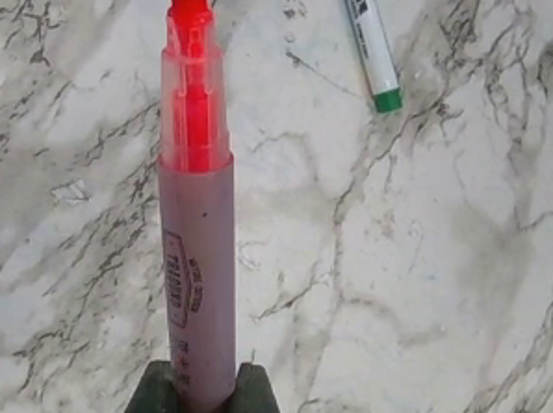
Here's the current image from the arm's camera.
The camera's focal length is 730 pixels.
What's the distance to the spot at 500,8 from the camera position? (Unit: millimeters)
It's 334 millimeters away.

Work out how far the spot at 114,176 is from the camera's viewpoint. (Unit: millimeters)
Looks like 238 millimeters.

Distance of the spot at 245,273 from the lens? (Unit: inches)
Its depth is about 10.2 inches.

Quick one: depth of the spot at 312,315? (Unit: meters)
Somewhere near 0.273 meters.

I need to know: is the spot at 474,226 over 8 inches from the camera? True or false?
true

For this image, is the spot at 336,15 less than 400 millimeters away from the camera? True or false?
true

